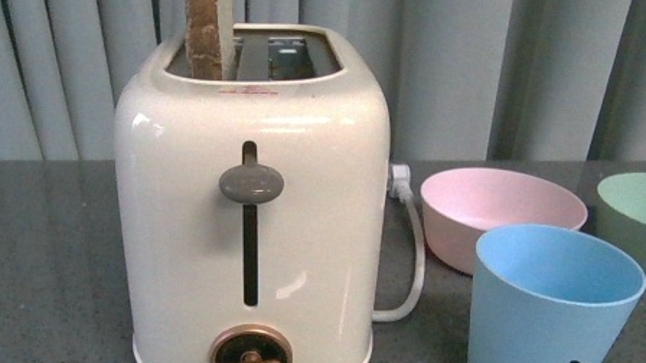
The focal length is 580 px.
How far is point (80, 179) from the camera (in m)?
0.562
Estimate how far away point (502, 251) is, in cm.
30.8
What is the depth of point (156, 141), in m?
0.232
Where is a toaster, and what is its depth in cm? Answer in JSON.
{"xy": [251, 177], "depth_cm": 21.0}
